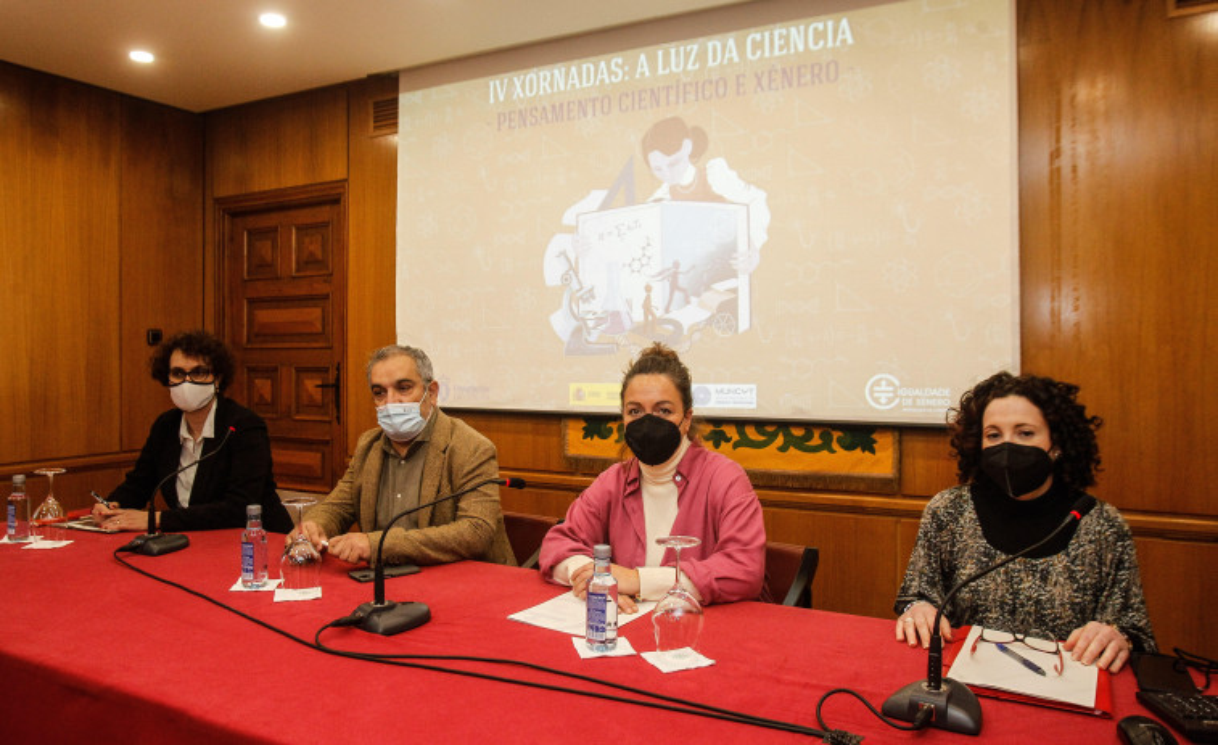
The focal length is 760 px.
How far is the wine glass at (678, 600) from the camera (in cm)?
145.3
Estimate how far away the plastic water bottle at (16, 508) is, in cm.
240.8
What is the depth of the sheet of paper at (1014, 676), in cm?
132.4
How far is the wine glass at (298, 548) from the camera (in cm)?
191.3
